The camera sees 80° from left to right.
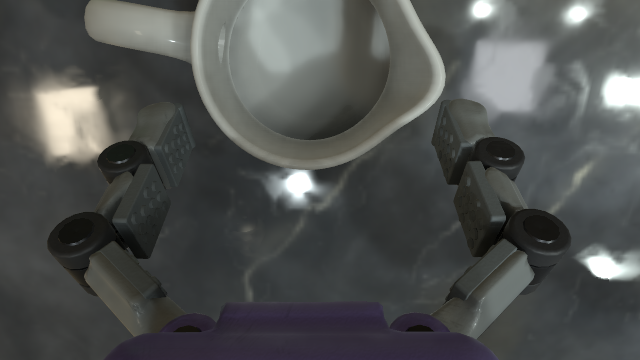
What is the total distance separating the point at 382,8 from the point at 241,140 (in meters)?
0.056

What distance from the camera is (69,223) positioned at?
8.8cm

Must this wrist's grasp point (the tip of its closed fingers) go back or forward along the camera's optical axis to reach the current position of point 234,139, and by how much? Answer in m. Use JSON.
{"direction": "back", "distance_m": 0.019}

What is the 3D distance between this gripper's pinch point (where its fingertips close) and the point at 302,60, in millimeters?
34

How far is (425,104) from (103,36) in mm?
96

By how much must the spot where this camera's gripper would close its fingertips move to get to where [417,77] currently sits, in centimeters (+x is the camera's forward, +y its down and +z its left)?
(-1.7, -1.0, -3.1)

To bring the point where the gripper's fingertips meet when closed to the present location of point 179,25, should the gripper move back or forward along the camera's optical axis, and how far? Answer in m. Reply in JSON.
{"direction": "back", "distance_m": 0.018}

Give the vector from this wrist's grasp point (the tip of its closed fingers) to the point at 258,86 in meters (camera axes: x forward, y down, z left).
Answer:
(0.024, -0.017, 0.022)

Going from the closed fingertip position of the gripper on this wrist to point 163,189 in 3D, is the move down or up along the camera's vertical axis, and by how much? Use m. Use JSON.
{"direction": "down", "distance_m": 0.022}

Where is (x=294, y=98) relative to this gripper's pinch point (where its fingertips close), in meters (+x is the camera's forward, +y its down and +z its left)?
(0.025, -0.013, 0.008)

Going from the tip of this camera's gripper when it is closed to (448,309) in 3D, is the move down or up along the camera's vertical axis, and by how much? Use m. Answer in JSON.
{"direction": "down", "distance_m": 0.046}

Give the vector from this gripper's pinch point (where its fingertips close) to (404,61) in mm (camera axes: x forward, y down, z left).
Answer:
(-13, -16, -28)

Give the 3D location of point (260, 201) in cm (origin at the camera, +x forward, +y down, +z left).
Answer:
(22.2, 1.2, 3.4)

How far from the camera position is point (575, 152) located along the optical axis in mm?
211

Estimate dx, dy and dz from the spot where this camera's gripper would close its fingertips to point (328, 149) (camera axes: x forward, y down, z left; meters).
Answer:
(-0.011, 0.010, -0.005)

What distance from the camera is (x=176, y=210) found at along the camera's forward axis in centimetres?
22.4

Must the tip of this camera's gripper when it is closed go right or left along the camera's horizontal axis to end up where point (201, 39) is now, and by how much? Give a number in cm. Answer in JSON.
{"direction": "left", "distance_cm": 2.9}

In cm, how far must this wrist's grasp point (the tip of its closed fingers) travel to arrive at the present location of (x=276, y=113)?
3.1

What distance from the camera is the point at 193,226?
0.744 feet

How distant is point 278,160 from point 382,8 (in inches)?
2.12
